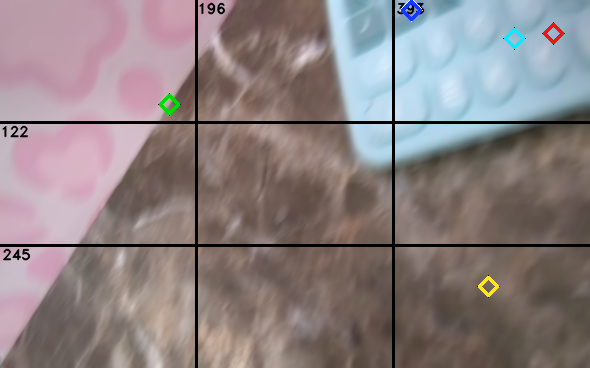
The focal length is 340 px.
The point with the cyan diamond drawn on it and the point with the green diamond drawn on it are 17.7 centimeters apart.
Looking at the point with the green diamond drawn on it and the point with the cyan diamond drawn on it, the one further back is the point with the green diamond drawn on it.
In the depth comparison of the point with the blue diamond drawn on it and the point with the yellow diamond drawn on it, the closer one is the point with the yellow diamond drawn on it.
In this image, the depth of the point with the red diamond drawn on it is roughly 12.0 centimeters.
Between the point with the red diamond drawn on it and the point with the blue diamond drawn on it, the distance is 5.0 centimeters.
